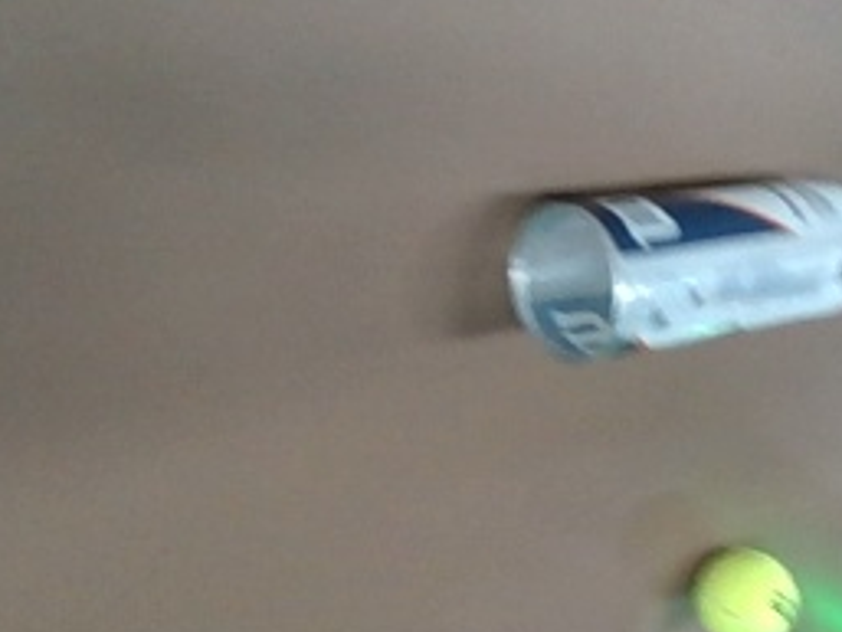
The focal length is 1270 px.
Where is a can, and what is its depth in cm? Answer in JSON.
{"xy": [656, 270], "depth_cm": 60.7}
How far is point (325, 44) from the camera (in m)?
0.502
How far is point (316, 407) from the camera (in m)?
0.587
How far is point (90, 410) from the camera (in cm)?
51.0
